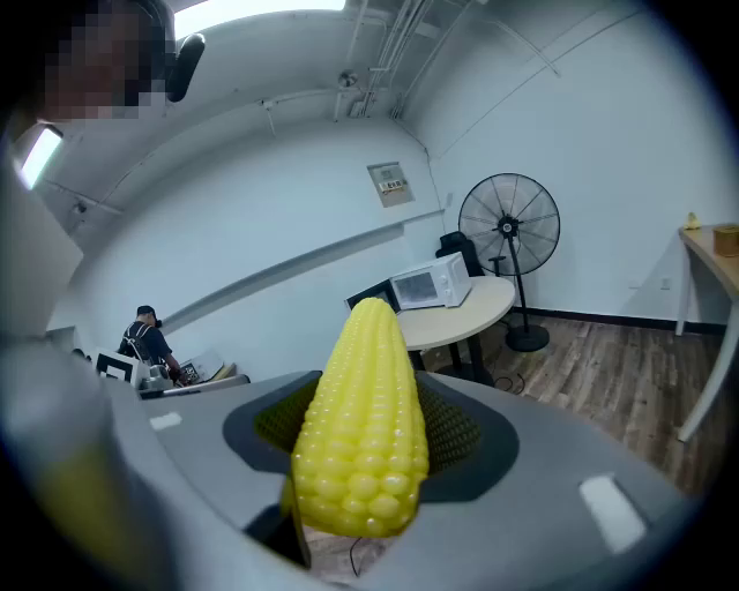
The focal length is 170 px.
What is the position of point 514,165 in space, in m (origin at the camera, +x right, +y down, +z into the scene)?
(1.318, -1.147, 1.119)

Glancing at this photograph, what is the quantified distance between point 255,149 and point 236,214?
0.807 metres

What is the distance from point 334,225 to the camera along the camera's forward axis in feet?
5.620

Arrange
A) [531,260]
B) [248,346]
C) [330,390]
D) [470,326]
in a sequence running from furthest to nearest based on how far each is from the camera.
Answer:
1. [248,346]
2. [531,260]
3. [470,326]
4. [330,390]

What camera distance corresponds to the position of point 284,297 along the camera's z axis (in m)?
1.695

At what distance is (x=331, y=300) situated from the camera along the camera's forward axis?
1.847m

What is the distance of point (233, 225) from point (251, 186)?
0.452m

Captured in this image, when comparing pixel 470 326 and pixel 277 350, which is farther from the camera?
pixel 277 350

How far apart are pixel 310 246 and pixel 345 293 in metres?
0.625

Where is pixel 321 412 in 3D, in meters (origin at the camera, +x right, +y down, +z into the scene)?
(-0.025, 0.061, 0.075)

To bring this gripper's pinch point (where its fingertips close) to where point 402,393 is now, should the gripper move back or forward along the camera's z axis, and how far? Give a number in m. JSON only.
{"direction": "back", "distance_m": 0.020}

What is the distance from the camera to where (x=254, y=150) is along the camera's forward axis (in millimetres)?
1409

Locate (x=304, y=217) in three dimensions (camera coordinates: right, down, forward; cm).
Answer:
(-67.1, -73.4, 162.0)

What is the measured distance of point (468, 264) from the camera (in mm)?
1970

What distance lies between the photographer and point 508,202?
1.017 m

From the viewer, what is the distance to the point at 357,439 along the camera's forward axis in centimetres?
6.2

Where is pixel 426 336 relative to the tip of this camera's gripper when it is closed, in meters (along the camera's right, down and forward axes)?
(0.253, 0.151, 0.629)

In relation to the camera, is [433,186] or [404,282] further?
[433,186]

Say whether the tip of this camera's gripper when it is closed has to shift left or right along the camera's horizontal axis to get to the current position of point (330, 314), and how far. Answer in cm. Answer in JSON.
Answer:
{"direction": "left", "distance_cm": 42.6}

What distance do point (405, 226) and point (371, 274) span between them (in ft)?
2.340

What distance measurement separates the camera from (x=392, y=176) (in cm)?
191.6

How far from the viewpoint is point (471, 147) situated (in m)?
1.397

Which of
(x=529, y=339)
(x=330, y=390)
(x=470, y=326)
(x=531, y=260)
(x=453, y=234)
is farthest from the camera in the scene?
(x=453, y=234)

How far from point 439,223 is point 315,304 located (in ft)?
6.000

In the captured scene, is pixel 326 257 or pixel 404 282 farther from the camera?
pixel 326 257

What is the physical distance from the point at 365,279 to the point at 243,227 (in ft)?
4.588

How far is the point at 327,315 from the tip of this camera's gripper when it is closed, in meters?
1.801
